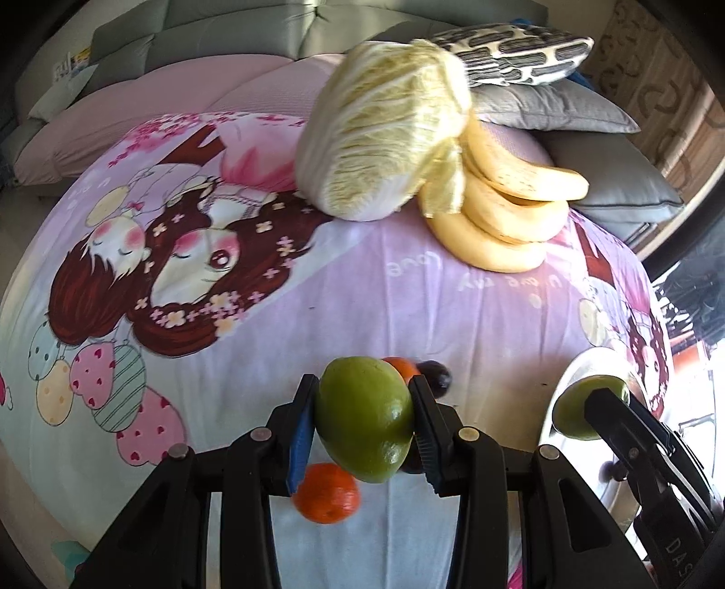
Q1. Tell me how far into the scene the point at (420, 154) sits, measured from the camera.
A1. roughly 0.159 meters

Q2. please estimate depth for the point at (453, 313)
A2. roughly 0.224 meters

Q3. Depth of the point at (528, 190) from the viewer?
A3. roughly 0.202 meters

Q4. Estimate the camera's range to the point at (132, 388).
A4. roughly 0.153 meters

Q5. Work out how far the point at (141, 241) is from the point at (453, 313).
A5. roughly 0.300 meters

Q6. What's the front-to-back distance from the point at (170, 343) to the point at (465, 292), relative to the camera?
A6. roughly 0.062 meters

